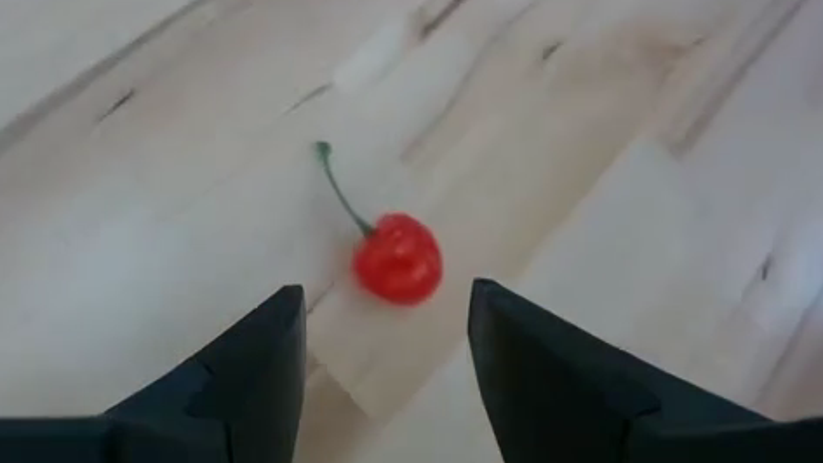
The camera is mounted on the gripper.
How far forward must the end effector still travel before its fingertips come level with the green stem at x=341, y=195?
I'd say 2.6 inches.

